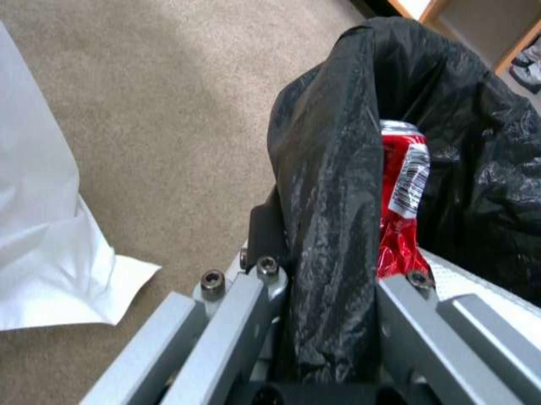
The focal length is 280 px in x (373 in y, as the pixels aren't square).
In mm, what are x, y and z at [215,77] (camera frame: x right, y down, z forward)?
(-129, -223, 651)

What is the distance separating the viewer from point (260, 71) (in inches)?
28.99

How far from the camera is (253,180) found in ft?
1.830

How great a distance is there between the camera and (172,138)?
522 millimetres

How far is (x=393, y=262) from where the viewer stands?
5.66 inches

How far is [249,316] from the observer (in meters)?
0.071

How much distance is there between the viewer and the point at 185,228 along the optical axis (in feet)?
1.484

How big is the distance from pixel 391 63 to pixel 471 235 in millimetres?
138

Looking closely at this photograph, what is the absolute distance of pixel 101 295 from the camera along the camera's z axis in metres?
0.332

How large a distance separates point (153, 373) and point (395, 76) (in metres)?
0.147

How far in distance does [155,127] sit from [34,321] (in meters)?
0.317

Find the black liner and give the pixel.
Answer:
(332, 237)

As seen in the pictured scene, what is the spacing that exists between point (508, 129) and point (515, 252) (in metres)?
0.073

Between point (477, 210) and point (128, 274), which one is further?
point (128, 274)

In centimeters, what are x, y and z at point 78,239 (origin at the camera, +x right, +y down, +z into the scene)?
(-22.8, 3.2, 32.4)

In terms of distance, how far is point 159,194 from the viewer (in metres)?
0.460

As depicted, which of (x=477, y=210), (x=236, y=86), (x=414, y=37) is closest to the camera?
(x=414, y=37)

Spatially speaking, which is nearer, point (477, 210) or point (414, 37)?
point (414, 37)
